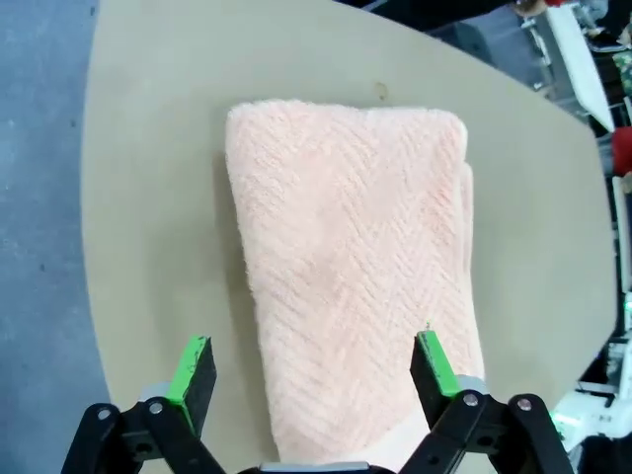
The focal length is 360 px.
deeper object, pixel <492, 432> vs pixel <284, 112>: pixel <284, 112>
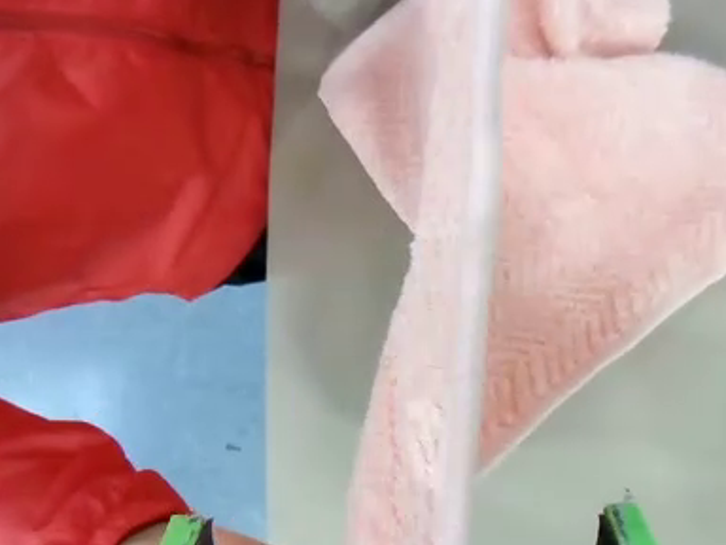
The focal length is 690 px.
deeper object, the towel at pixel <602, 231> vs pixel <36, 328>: pixel <36, 328>
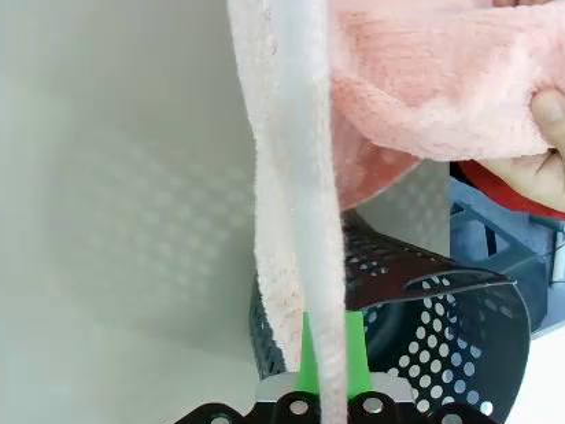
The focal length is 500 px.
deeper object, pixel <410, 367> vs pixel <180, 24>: pixel <410, 367>
